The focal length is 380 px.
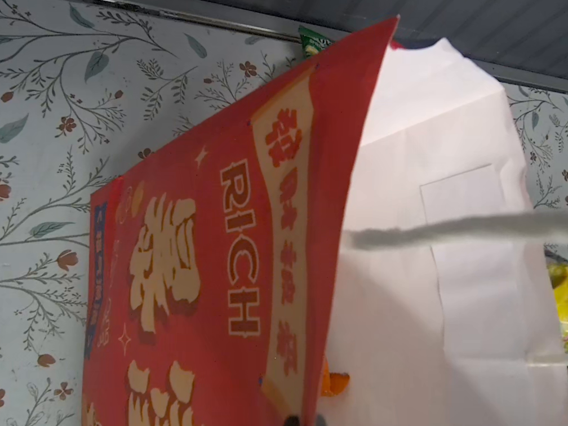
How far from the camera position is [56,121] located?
34.4cm

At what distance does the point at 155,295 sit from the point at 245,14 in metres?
0.374

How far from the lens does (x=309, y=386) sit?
0.078 m

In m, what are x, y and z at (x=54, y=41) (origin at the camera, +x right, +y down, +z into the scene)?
(-0.207, -0.146, 0.359)

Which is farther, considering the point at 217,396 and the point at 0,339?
the point at 0,339

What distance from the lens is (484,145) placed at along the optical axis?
185 mm

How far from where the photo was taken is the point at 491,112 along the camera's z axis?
179 millimetres

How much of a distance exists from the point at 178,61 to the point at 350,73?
1.161 feet

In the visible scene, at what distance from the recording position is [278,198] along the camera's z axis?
0.097 metres

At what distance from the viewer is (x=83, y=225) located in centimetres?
33.3

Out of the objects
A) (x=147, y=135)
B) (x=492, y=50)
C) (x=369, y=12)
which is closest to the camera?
(x=147, y=135)

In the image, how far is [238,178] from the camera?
0.372ft

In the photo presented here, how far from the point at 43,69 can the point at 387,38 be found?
14.37 inches

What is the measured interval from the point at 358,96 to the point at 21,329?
330mm

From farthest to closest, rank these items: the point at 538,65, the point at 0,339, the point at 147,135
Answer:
the point at 538,65
the point at 147,135
the point at 0,339

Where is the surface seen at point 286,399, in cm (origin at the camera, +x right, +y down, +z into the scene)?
(0.1, 3.9, 8.4)

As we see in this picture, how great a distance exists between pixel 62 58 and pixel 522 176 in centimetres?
38.2

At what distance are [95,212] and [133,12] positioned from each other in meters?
0.219

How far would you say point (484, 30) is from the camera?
0.522m

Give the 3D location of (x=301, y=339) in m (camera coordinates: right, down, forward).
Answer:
(0.004, 0.026, 0.081)

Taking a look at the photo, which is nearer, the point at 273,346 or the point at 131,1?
the point at 273,346

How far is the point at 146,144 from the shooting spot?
1.204 ft

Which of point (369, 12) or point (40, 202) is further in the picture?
point (369, 12)
